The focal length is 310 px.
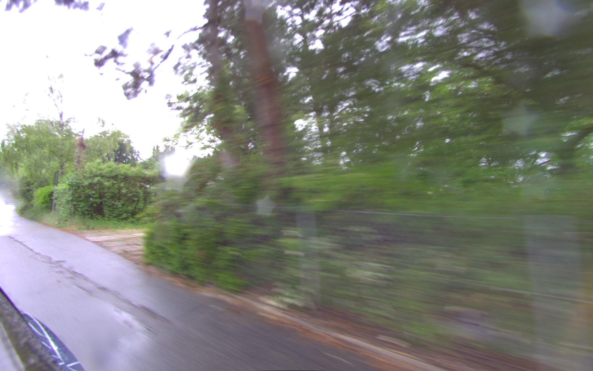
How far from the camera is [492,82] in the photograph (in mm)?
2684

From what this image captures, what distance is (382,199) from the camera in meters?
3.41

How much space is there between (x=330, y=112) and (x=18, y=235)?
1324cm

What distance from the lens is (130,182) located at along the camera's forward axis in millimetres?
14758

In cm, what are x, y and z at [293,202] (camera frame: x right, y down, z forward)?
(2, 22, 386)

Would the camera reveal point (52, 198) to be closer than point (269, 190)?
No

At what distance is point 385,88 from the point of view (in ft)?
7.54

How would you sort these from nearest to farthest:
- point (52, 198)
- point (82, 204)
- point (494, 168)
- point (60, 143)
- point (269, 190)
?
point (494, 168)
point (269, 190)
point (82, 204)
point (52, 198)
point (60, 143)

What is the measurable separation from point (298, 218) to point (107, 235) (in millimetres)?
9824

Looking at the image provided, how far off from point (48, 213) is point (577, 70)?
20582 mm

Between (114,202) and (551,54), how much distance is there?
15689 mm

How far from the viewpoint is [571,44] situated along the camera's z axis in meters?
1.89

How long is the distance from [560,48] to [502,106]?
2.99ft

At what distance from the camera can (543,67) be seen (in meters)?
2.04

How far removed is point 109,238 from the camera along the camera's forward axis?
32.8ft

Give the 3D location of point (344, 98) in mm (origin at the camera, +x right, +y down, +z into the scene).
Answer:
(401, -638, 2353)

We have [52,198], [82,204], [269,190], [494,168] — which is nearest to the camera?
[494,168]

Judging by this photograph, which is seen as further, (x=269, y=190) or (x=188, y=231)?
(x=188, y=231)

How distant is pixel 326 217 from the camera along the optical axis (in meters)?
3.86

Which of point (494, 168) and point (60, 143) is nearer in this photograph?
point (494, 168)

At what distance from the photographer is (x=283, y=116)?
3943 millimetres

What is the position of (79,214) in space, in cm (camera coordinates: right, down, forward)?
(-898, 121, 1302)

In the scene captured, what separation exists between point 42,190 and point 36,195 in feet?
3.86
